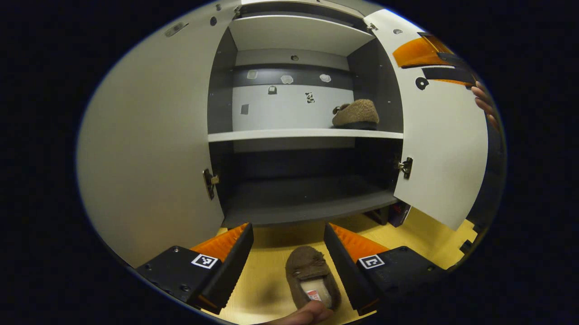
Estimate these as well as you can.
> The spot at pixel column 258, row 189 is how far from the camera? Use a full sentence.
The distance from the camera to the spot at pixel column 258, row 189 is 488 mm.
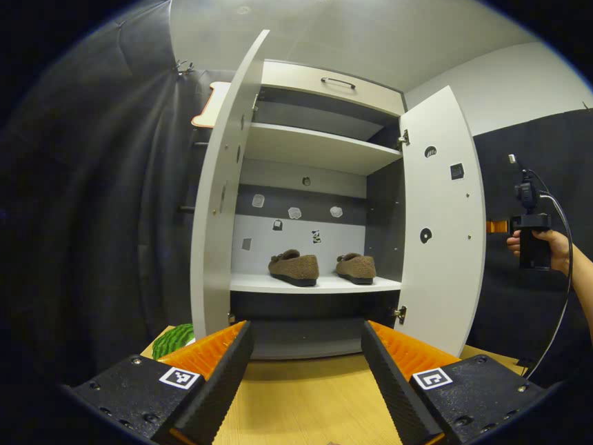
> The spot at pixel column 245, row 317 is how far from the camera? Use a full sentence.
The distance from the camera to the spot at pixel column 245, row 317 is 733 mm.
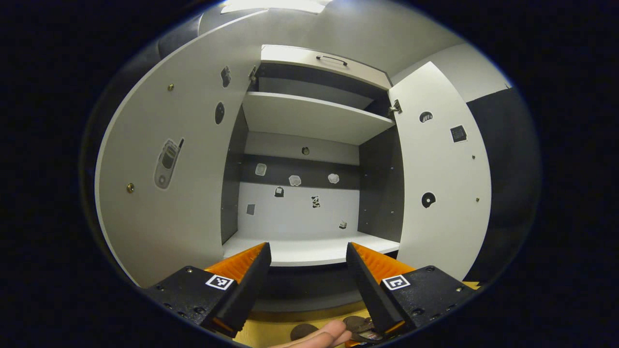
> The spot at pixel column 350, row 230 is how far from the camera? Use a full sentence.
The distance from the camera to the spot at pixel column 350, row 230 is 612 mm.
